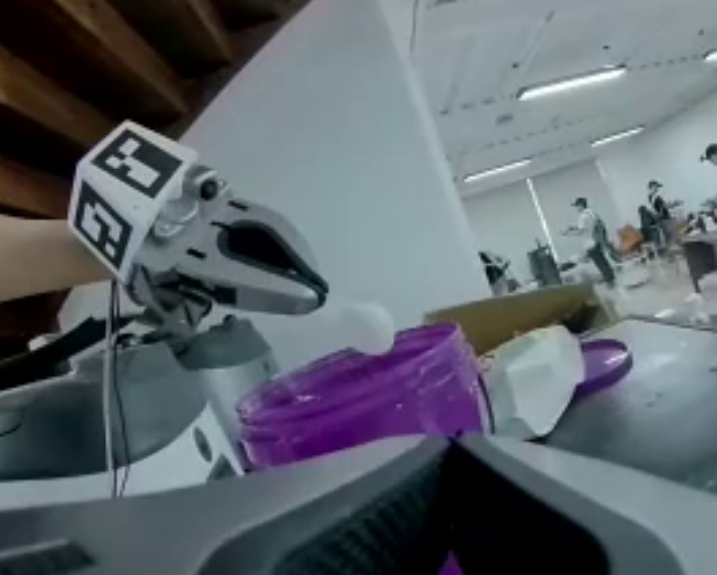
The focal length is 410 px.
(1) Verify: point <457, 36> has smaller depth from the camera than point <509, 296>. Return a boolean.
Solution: false
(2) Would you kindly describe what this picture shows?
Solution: A tilted wrist-camera view shows a gripper near an open purple container on a table, with people in a bright white room in the background.
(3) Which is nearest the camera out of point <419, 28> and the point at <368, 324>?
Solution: the point at <368, 324>
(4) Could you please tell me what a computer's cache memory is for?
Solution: It keeps frequently used data close to the processor so it can be accessed faster.
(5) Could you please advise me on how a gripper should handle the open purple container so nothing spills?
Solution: Grip gently and keep it upright.
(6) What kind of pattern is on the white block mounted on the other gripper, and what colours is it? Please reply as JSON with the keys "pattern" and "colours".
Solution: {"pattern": "square fiducial markers", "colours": ["black", "white"]}
